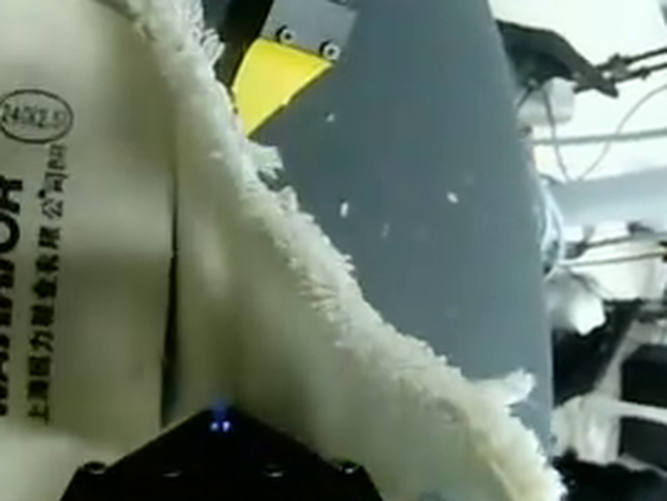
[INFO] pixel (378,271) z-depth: 0.178 meters
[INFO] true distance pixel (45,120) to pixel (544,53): 0.955 meters
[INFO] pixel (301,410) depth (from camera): 0.092 meters
